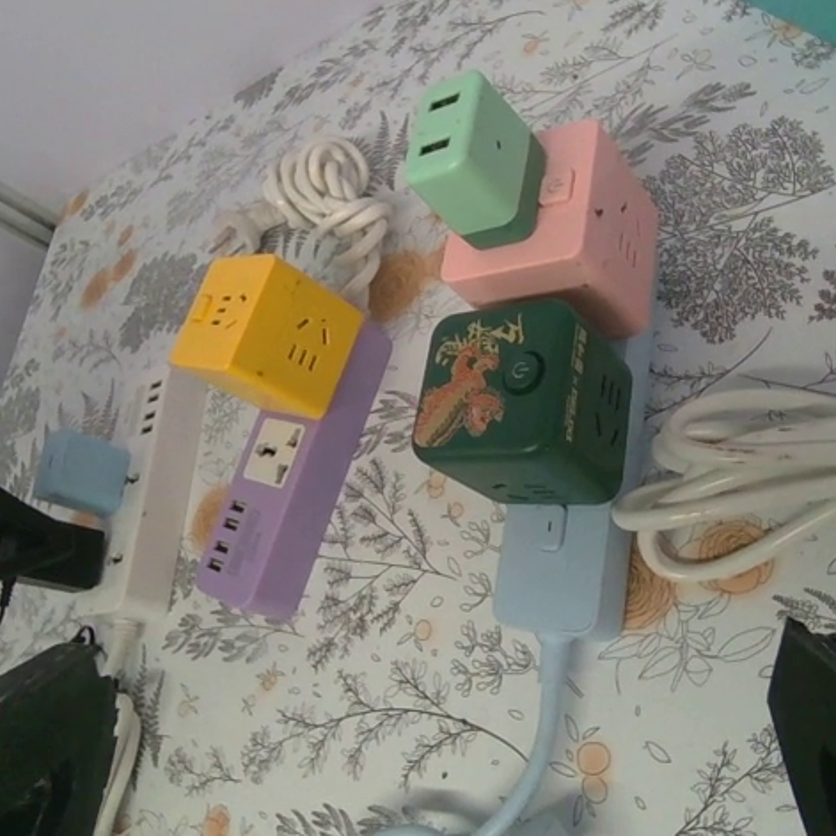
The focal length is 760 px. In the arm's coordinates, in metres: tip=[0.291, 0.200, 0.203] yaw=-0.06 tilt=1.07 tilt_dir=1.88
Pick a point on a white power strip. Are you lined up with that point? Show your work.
White power strip: at (164, 410)
Where the gripper would land, going straight down: (807, 781)
Error right in the picture ≈ -0.324 m
Error up in the picture ≈ 0.216 m
Picture right, in the arm's axes = (cos(yaw), sin(yaw)) = (cos(-0.06), sin(-0.06)) = (0.998, -0.060)
Picture up, in the arm's axes = (-sin(yaw), cos(yaw)) = (0.060, 0.998)
Move = error right * picture right + error up * picture up = -0.324 * (0.998, -0.060) + 0.216 * (0.060, 0.998) = (-0.310, 0.235) m
Goal = tip + move = (0.291, 0.200) + (-0.310, 0.235) = (-0.019, 0.435) m
Length of the move = sqrt((-0.310)^2 + 0.235^2) = 0.389 m
Lined up (within 0.02 m)? 0.389 >= 0.02, so no
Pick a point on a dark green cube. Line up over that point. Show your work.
Dark green cube: at (519, 432)
Where the gripper would land, going straight down: (807, 781)
Error right in the picture ≈ -0.047 m
Error up in the picture ≈ 0.095 m
Picture right, in the arm's axes = (cos(yaw), sin(yaw)) = (cos(-0.06), sin(-0.06)) = (0.998, -0.060)
Picture up, in the arm's axes = (-sin(yaw), cos(yaw)) = (0.060, 0.998)
Move = error right * picture right + error up * picture up = -0.047 * (0.998, -0.060) + 0.095 * (0.060, 0.998) = (-0.041, 0.098) m
Goal = tip + move = (0.291, 0.200) + (-0.041, 0.098) = (0.250, 0.298) m
Length of the move = sqrt((-0.041)^2 + 0.098^2) = 0.106 m
Lined up already (within 0.02 m)? 0.106 >= 0.02, so no
